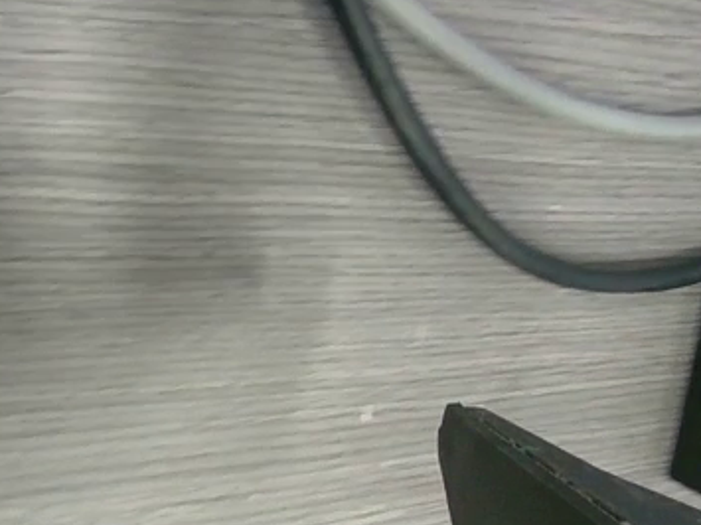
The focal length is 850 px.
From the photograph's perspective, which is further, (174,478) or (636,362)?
(636,362)

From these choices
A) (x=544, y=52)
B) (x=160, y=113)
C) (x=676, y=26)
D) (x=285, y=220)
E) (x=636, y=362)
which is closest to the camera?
(x=160, y=113)

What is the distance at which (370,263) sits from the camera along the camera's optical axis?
0.191m

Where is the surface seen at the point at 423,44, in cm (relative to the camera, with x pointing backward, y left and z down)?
(-18.2, -1.4, -4.4)

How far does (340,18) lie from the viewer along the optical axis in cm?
16.7

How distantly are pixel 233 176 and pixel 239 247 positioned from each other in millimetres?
15

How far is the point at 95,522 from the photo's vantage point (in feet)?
0.561

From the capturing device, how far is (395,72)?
0.579ft

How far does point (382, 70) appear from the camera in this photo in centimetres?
17.4

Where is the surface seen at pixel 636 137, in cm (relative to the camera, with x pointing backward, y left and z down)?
(-22.6, -6.8, -3.0)

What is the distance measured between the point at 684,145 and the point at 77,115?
15.9 centimetres

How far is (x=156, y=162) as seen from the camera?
0.157 metres

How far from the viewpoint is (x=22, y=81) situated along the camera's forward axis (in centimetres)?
13.9

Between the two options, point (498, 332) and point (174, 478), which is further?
point (498, 332)

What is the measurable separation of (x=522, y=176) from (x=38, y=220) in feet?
0.370

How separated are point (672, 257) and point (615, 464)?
0.063 metres

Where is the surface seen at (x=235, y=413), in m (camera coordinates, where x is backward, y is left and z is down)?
(-0.183, 0.025, 0.033)

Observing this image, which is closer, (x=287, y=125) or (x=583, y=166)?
(x=287, y=125)

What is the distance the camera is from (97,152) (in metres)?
0.150

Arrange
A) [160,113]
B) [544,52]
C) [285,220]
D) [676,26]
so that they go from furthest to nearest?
[676,26] > [544,52] > [285,220] > [160,113]

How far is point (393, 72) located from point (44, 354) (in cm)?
8.8

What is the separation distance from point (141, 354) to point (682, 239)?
0.154m

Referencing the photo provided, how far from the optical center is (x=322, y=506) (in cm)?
20.4
